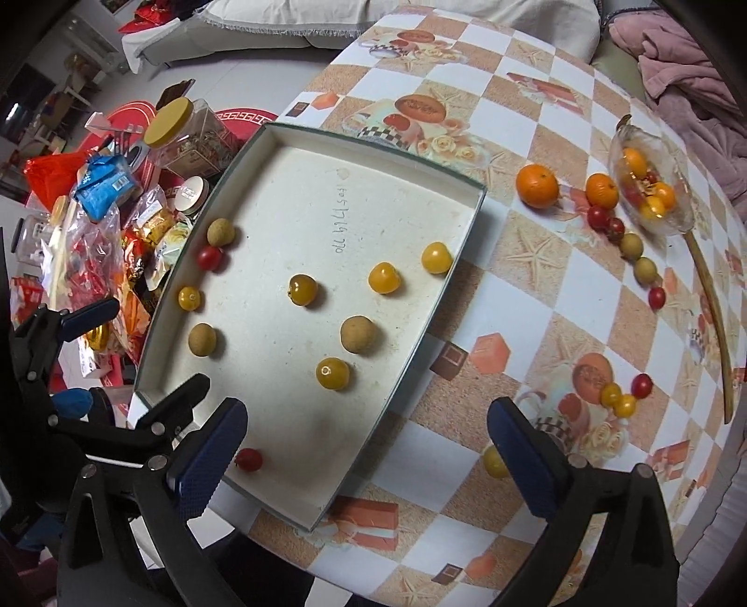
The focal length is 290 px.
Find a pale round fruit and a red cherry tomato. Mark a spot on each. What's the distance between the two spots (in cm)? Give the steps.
Pale round fruit: pixel (359, 334), depth ~ 19.1 cm
Red cherry tomato: pixel (208, 257), depth ~ 22.1 cm
Offset in the image plane ~ 14.8 cm
Depth offset = 22.1 - 19.1 = 3.0 cm
Distance = sqrt(offset in the image plane**2 + depth offset**2) = sqrt(14.8**2 + 3.0**2) = 15.1 cm
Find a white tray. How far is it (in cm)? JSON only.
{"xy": [284, 193], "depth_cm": 23.6}
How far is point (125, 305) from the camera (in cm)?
34.6
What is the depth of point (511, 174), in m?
0.212
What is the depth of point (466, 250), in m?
0.213
